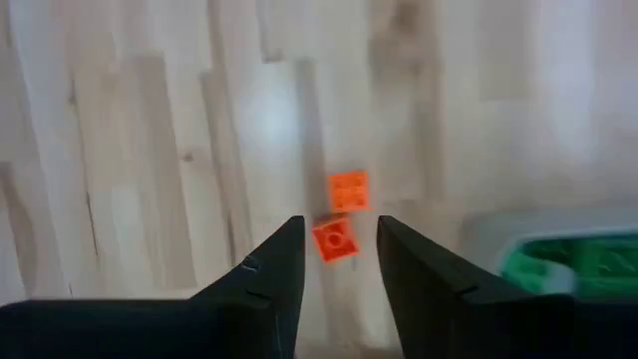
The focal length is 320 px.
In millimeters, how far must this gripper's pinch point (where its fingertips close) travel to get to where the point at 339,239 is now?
163

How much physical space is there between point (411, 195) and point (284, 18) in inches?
7.29

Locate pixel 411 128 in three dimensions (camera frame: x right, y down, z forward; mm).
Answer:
(80, -41, 275)

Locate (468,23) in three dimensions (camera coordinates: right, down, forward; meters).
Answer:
(0.123, -0.125, 0.262)

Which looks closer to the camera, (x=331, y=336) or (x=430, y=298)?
(x=430, y=298)

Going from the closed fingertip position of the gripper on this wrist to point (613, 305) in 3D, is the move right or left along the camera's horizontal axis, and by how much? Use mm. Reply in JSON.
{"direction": "right", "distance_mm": 23}

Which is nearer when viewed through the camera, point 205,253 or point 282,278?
point 282,278

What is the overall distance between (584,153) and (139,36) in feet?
1.29

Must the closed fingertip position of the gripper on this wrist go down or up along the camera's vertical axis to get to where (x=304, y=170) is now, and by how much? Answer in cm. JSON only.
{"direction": "up", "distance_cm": 2.5}

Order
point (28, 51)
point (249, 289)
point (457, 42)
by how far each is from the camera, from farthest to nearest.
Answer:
1. point (28, 51)
2. point (457, 42)
3. point (249, 289)

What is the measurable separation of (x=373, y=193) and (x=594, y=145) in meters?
0.19

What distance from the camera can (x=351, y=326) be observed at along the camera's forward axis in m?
0.30

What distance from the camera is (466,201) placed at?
27.9cm

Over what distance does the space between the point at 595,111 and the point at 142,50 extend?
0.39 meters

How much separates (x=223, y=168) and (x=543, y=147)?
0.28m

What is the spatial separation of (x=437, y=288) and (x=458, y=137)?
234mm

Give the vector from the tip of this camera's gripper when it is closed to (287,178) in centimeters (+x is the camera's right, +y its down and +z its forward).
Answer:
(-3.7, -1.8, 17.7)

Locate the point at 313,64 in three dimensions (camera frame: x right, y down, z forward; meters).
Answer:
(-0.003, -0.095, 0.274)

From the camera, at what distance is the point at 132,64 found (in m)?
0.28

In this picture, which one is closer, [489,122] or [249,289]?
[249,289]

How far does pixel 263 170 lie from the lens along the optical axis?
0.29 meters

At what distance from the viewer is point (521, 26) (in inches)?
10.21

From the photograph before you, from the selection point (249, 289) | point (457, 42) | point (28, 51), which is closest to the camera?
point (249, 289)

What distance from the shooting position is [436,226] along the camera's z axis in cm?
28.3

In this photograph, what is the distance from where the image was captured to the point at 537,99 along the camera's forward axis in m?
0.27

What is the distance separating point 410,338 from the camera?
0.08m

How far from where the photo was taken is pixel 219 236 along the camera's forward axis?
297 millimetres
